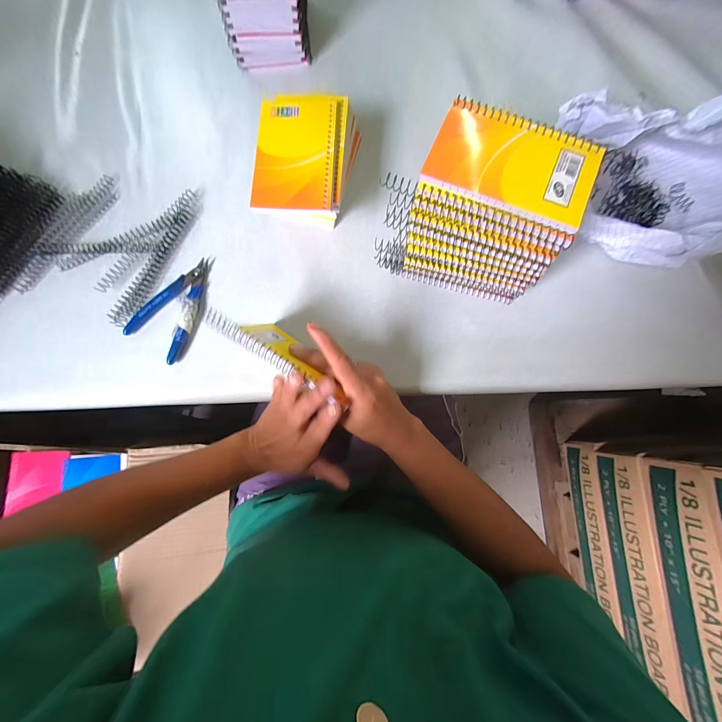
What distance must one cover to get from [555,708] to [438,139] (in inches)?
14.79

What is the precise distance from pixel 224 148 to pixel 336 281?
0.771 ft

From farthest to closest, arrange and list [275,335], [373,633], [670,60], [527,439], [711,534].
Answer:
[527,439]
[711,534]
[670,60]
[275,335]
[373,633]

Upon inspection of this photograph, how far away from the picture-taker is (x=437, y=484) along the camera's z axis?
0.990ft

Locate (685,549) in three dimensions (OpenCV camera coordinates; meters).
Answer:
(0.601, 0.349, 0.569)

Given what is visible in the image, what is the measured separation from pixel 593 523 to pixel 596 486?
0.328 ft

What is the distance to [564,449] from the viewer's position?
909 mm

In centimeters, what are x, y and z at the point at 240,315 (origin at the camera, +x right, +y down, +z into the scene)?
(-14.0, -5.3, 35.8)

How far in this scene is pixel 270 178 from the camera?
31.5 cm

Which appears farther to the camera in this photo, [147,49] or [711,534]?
[711,534]

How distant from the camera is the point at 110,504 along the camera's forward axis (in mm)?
266

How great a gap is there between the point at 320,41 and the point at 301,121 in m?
0.211

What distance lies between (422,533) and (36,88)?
72.2cm

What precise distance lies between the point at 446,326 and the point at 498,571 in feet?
0.803

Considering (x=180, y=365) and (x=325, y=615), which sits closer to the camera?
(x=325, y=615)

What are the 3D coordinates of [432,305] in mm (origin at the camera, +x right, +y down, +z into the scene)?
(83, -64, 356)

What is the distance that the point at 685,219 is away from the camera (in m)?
0.358

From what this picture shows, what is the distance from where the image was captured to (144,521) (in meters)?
0.282

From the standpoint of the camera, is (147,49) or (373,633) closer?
(373,633)

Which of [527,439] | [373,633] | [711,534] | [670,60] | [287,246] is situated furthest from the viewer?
[527,439]

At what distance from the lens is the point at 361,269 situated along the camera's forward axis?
367 mm

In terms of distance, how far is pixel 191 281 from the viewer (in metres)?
0.359

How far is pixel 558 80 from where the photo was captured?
1.309 ft
